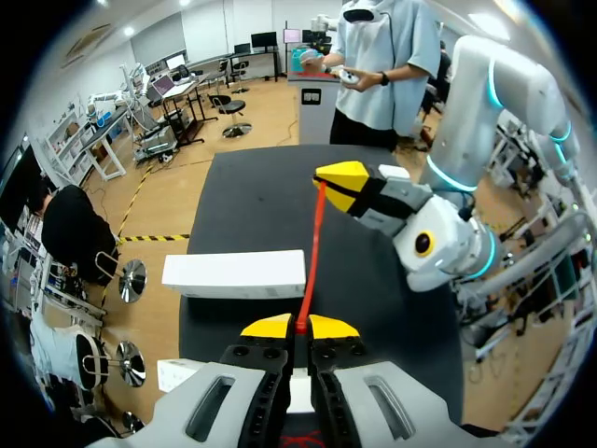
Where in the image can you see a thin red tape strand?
(314, 245)

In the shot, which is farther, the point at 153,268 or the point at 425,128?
the point at 425,128

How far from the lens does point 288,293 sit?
1.211ft

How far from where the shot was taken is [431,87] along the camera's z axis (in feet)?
5.532

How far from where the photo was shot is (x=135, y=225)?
55.84 inches

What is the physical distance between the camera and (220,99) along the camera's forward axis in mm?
1548

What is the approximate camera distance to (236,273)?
0.320m

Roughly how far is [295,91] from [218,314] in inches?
144.32

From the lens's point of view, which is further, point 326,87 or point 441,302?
point 326,87

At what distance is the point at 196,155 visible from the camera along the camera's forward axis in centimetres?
191.3

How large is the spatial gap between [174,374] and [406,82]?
1.050m

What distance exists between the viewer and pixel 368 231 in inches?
19.60

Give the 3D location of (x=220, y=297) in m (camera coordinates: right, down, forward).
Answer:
(-0.177, 0.143, 0.383)

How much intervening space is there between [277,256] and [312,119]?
155.2cm

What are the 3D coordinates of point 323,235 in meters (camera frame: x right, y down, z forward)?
(0.050, 0.012, 0.490)

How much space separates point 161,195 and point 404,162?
2613 mm

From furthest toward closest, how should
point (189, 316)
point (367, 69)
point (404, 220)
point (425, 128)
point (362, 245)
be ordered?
point (425, 128) > point (367, 69) > point (362, 245) > point (189, 316) > point (404, 220)

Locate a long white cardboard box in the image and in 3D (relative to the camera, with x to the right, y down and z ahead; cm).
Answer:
(234,273), at (-11.7, 7.4, 31.9)

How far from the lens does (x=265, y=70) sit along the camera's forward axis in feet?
10.990
